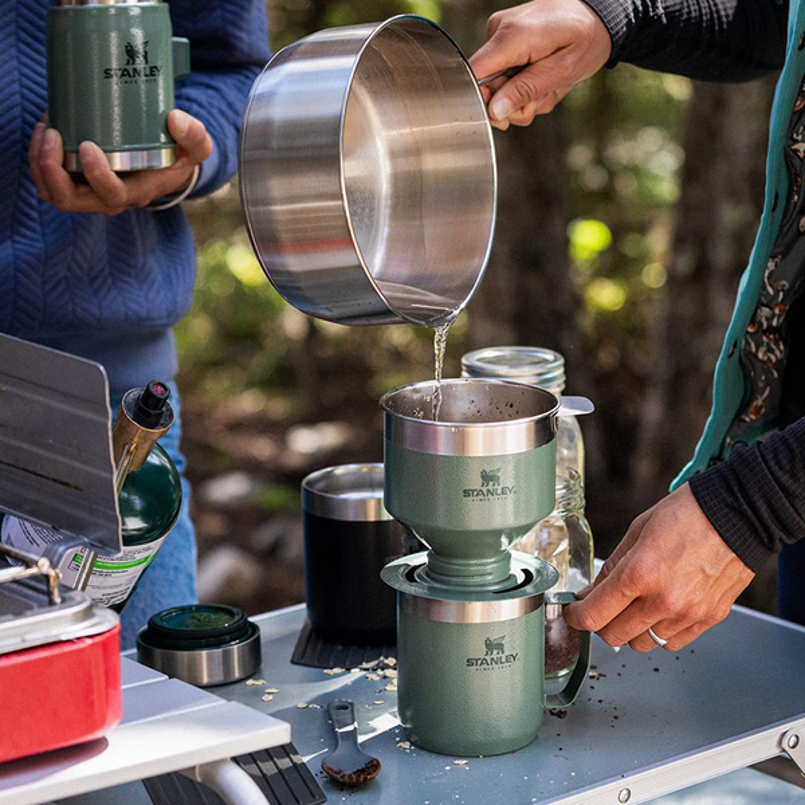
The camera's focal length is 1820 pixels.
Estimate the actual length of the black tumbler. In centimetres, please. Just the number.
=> 11.5
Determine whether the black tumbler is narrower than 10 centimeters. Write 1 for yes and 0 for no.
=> 1
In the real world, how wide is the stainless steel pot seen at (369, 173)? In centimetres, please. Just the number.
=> 18.0
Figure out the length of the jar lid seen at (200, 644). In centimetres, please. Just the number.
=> 7.5
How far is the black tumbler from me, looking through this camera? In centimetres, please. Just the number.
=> 115.8
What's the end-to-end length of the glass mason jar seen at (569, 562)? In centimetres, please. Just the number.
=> 12.9
